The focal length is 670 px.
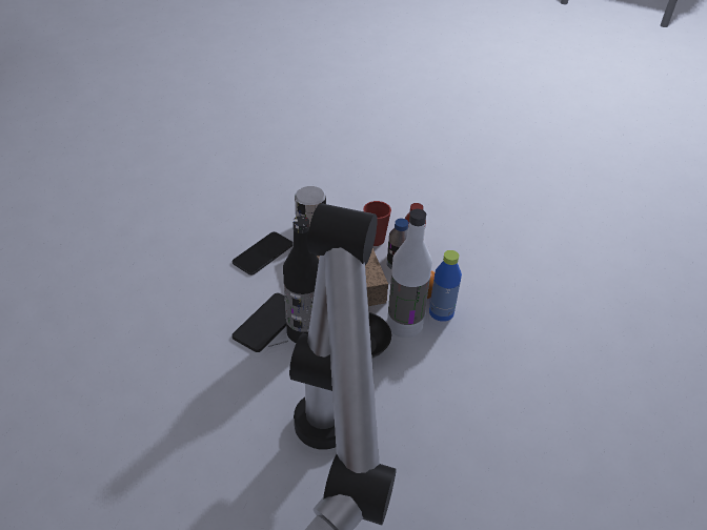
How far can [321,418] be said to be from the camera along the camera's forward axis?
3.849 ft

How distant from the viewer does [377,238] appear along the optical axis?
1594mm

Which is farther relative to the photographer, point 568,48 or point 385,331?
point 568,48

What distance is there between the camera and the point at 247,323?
141.0cm

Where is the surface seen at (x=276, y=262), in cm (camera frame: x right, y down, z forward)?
(-18.2, -0.6, 156.3)

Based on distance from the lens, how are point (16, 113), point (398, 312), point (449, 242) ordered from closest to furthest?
point (398, 312) → point (449, 242) → point (16, 113)

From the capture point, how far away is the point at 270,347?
1374 millimetres

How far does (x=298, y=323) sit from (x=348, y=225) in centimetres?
38.8

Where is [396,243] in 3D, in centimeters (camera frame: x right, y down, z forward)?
(9.4, -4.8, 149.8)

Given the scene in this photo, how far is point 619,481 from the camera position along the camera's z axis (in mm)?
1185

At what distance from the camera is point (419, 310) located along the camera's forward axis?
1.36 meters

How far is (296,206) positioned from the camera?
158.2cm

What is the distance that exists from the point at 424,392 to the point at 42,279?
90.3 cm

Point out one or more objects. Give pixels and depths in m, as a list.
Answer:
- cup (382, 219): 1.548 m
- phone (262, 252): 1.574 m
- bottle (409, 280): 1.292 m

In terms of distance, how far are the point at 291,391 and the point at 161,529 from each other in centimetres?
34.6

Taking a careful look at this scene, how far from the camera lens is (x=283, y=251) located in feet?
5.19

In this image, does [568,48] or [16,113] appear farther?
[568,48]

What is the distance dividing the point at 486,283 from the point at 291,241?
0.47 m
